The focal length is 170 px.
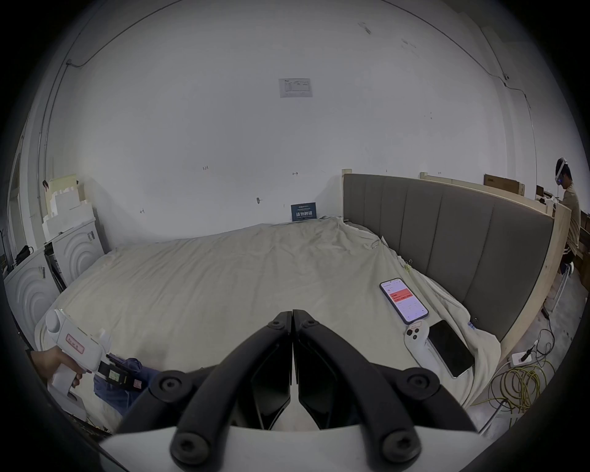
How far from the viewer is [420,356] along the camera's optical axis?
23.5cm

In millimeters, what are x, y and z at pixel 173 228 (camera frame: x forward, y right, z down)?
(1126, -929, -59)

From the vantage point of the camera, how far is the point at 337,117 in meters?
1.026

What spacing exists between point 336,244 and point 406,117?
1.329m

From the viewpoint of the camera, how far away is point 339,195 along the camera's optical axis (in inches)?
48.35

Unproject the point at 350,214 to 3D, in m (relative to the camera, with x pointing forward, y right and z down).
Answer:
(1.030, 0.337, -0.137)

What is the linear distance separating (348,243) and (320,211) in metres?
0.552

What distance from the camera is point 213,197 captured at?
110.6 cm

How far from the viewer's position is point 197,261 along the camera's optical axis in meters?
0.734

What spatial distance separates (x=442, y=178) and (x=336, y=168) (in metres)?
1.033

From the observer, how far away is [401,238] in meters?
0.563

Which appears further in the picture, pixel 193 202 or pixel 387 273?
pixel 193 202

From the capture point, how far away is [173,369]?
254 mm

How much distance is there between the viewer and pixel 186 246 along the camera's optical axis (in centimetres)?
93.3

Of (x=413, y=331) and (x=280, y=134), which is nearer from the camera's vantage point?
(x=413, y=331)

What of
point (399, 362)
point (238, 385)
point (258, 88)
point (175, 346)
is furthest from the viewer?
point (258, 88)

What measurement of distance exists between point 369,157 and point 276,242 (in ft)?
3.113

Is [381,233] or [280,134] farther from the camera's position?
[280,134]

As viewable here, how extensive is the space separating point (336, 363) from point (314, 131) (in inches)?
49.57

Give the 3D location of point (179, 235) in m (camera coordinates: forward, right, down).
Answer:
(1.150, -0.887, -0.009)

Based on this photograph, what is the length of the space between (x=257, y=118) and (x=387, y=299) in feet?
3.971

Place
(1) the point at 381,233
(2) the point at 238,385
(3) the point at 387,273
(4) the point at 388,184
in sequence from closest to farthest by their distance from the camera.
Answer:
(2) the point at 238,385 → (3) the point at 387,273 → (4) the point at 388,184 → (1) the point at 381,233

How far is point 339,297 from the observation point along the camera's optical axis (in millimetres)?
457
